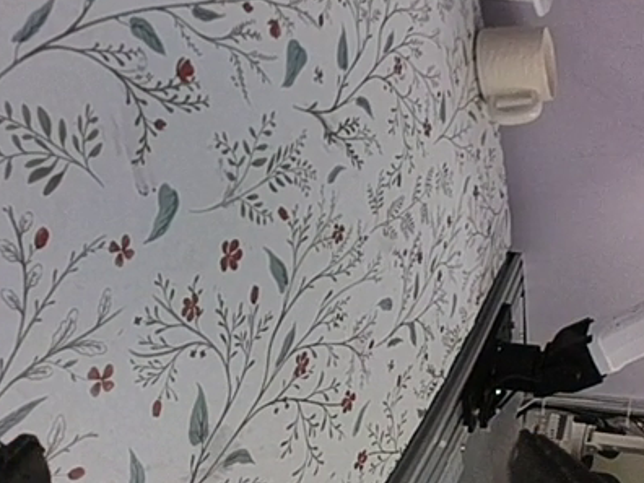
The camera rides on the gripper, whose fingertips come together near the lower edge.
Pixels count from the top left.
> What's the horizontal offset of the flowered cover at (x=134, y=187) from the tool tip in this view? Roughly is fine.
6 cm left.
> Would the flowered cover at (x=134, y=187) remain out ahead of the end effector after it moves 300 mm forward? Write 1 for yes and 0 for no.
0
